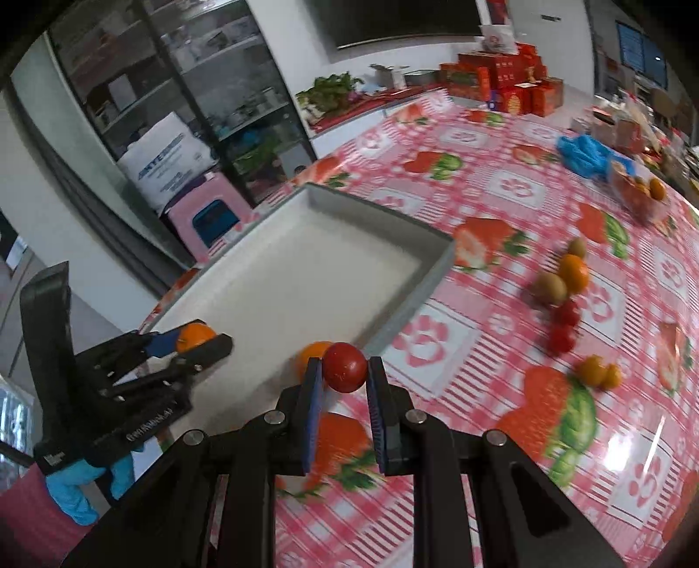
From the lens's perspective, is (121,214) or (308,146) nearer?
(121,214)

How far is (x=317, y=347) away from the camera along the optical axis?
188mm

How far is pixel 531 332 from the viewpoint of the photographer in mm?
176

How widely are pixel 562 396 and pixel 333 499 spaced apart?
0.18 m

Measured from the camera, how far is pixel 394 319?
7.35 inches

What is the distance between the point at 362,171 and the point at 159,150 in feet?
2.87

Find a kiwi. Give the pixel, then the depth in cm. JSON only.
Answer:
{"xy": [549, 287], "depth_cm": 17.0}

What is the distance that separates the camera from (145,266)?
0.91 m

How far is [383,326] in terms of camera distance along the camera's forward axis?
180mm

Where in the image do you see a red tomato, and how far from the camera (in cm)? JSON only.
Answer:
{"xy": [344, 368], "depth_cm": 10.8}

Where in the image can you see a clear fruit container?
[636, 193]

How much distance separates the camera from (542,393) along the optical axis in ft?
0.48

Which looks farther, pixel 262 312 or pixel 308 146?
pixel 308 146

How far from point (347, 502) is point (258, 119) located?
1.56m

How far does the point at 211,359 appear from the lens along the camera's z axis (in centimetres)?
17.1

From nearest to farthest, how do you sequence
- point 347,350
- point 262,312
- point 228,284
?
point 347,350, point 262,312, point 228,284

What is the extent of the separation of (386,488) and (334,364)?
11.3 centimetres

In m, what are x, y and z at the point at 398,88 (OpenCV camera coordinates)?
(0.407, -1.527, 1.479)

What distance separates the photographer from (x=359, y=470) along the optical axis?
0.524 feet

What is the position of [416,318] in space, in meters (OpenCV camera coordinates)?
(0.062, 0.017, 0.216)

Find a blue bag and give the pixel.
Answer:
[588,152]
